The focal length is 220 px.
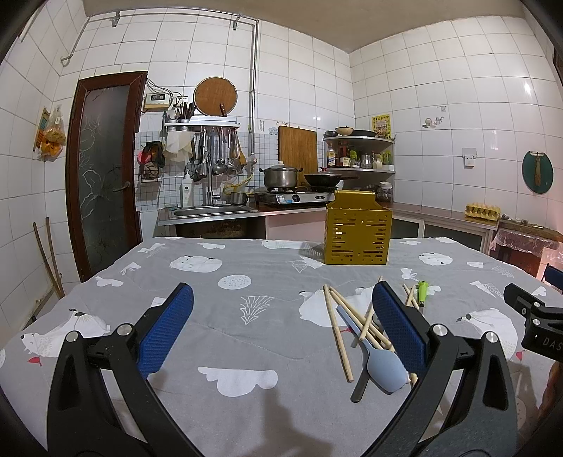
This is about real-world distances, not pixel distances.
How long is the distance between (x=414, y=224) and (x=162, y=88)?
2.166 meters

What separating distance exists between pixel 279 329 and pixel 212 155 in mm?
1554

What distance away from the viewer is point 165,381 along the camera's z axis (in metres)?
0.151

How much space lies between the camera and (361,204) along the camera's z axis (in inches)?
20.69

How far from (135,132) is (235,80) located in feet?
3.084

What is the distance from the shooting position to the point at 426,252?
1.719ft

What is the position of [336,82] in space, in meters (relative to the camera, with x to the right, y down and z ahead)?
(0.651, -1.675, 2.113)

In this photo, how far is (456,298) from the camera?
277mm

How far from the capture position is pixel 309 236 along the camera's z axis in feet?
5.065

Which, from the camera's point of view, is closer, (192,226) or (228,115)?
(192,226)

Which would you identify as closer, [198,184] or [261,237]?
[261,237]

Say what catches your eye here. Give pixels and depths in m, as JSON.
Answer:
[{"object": "blue spatula", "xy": [378, 360], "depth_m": 0.182}]

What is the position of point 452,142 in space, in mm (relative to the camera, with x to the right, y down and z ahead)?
(1519, -728, 1385)

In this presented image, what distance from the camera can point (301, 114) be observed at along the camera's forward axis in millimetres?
1955

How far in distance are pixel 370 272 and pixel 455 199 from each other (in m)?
1.731

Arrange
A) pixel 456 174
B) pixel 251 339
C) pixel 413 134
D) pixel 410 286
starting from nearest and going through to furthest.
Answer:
1. pixel 251 339
2. pixel 410 286
3. pixel 456 174
4. pixel 413 134

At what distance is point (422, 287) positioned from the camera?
324mm

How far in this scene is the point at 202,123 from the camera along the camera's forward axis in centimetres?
143.4
